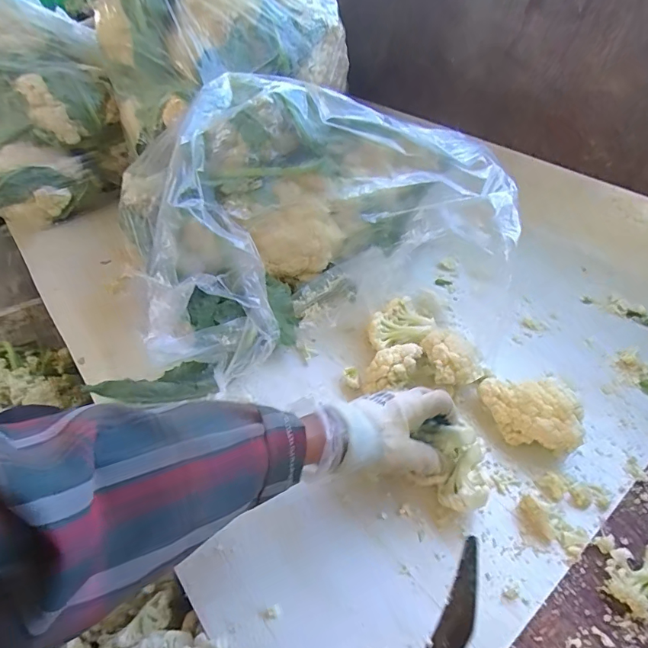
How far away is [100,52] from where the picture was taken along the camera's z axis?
0.82 meters

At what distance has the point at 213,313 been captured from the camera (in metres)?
0.64

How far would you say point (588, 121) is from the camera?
814 millimetres

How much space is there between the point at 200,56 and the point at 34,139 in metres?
0.34

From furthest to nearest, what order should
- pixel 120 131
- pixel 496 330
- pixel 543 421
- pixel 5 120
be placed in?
pixel 120 131 > pixel 5 120 > pixel 496 330 > pixel 543 421

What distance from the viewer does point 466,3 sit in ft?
2.90

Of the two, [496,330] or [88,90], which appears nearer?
[496,330]

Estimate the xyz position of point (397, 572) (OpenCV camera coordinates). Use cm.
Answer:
(6.8, 22.9, 40.9)

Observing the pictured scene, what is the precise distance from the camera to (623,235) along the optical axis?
0.80 meters

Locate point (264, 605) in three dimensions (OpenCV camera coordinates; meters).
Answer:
(-0.052, 0.246, 0.388)

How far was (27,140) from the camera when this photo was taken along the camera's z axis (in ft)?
2.64

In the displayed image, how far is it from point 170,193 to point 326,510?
0.41m

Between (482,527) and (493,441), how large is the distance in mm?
112

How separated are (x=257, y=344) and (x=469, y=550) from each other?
37.2cm

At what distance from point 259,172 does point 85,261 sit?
0.42m

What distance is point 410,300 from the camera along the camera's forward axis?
2.062 feet

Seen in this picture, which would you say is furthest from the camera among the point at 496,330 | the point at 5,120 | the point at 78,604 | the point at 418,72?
the point at 418,72

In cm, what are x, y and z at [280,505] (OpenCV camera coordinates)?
(-4.5, 18.6, 45.6)

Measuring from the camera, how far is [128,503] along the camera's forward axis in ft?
0.94

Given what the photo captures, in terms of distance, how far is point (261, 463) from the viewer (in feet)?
1.17

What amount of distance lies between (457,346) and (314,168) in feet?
1.05

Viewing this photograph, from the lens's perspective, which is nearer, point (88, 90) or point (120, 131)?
point (88, 90)

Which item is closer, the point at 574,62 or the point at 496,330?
the point at 496,330
